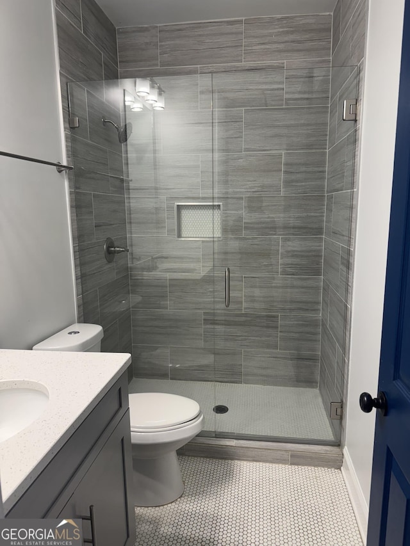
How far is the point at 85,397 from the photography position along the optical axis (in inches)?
41.8

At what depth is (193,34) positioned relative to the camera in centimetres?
260

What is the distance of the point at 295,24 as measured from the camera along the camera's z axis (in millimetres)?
2494

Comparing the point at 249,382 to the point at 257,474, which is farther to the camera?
the point at 249,382

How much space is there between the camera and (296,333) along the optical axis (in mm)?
2490

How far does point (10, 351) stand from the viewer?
142 centimetres

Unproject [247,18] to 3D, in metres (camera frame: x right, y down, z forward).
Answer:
(0.29, -1.74, 2.52)

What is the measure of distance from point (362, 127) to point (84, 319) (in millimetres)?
1860

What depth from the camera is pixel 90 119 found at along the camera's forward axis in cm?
218

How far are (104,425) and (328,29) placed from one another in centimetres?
275

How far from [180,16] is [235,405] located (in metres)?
2.63

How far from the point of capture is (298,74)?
2.19 m

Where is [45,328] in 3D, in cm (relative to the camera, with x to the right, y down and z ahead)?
(-80, 28, 186)

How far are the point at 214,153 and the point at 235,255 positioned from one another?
0.65m

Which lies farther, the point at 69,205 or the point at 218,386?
the point at 218,386

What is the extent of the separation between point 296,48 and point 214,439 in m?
2.62

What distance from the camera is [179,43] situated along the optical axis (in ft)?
8.62

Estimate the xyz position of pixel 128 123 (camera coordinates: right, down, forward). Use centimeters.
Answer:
(-47, -92, 228)

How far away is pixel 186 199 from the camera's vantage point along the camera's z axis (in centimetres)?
230

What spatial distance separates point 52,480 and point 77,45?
220 cm

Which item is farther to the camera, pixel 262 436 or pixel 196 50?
pixel 196 50
